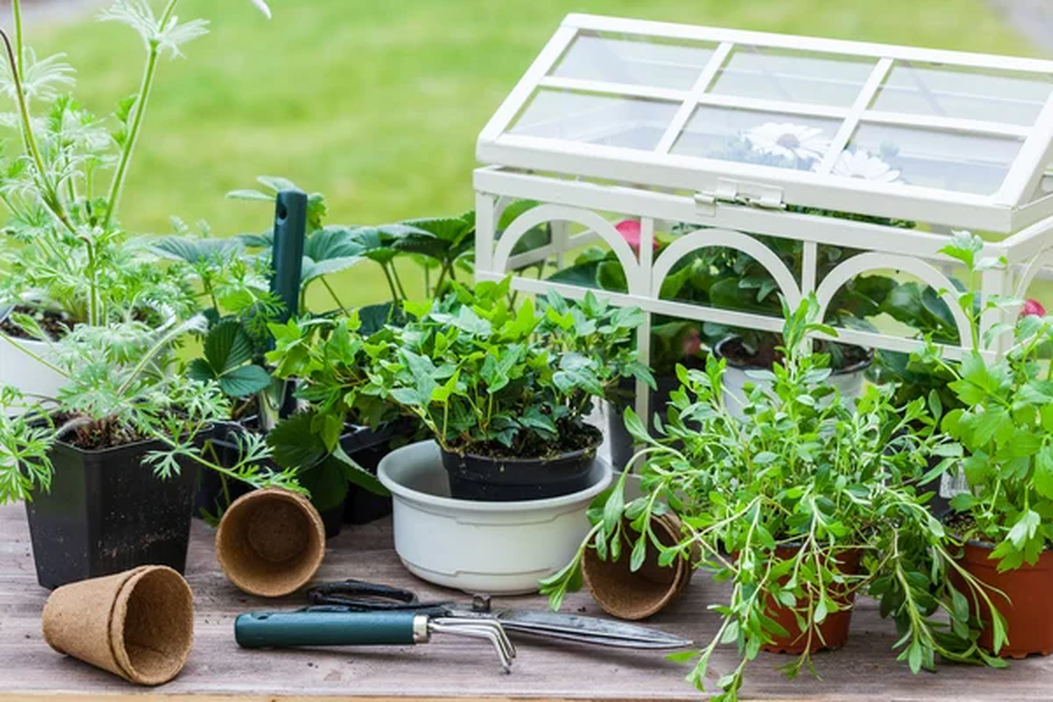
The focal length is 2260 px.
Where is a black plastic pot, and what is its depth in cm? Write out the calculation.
Position in the image: (109, 515)
Endpoints: (30, 536), (192, 494)
Span in pixels = √((192 − 30)² + (536 − 494)²) = 167 px
True span ≈ 10.3 cm
Depth = focal length × true span ÷ span in pixels = 2260 × 10.3 ÷ 167 = 139.4 cm
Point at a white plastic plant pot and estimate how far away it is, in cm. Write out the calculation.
Position in the image: (481, 527)
Endpoints: (395, 511), (578, 546)
Span in pixels = √((578 − 395)² + (546 − 511)²) = 186 px
True span ≈ 11.7 cm
Depth = focal length × true span ÷ span in pixels = 2260 × 11.7 ÷ 186 = 142.2 cm
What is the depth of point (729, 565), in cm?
129.3
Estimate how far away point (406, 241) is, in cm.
162.0
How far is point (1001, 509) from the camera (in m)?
1.30
